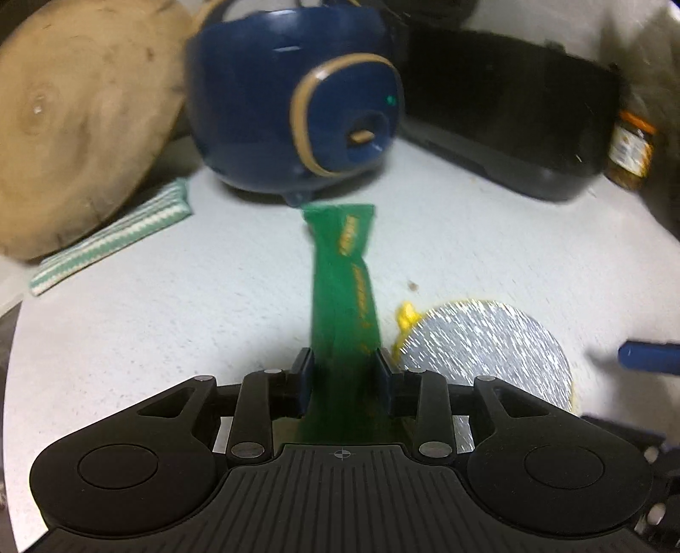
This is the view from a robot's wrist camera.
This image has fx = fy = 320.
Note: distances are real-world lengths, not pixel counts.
A straight line from pixel (544, 213) to pixel (452, 225) would be 0.112 m long.
The depth of pixel (402, 411) is 0.100 m.
Pixel (223, 205) has a depth from the camera of 0.319 m.
Relative to the camera, pixel (298, 101) sits at a depth of 0.201 m.
Looking at pixel (241, 66) and pixel (452, 225), the one further back is pixel (452, 225).
